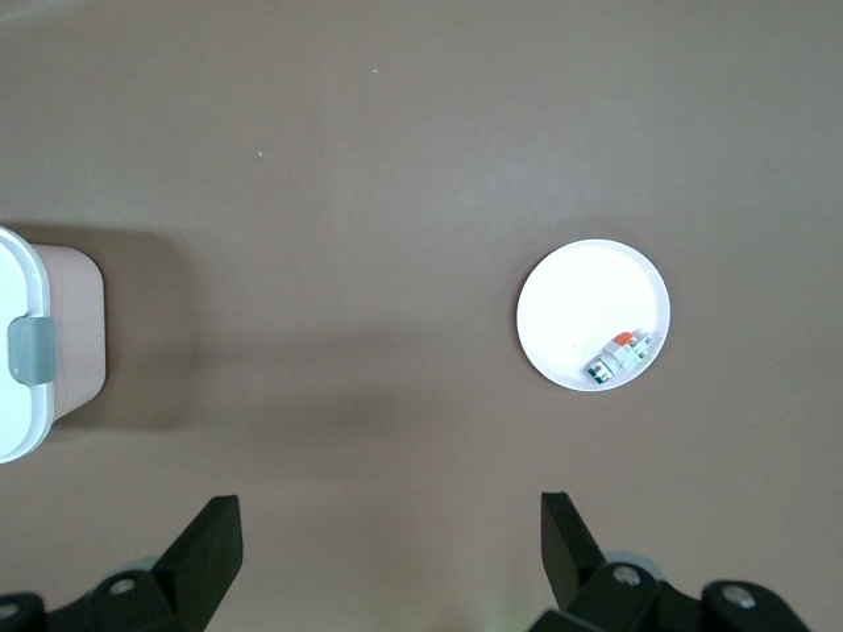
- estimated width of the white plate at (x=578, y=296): 19 centimetres
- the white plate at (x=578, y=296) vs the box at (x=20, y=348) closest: The box
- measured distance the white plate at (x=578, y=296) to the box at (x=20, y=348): 59 centimetres
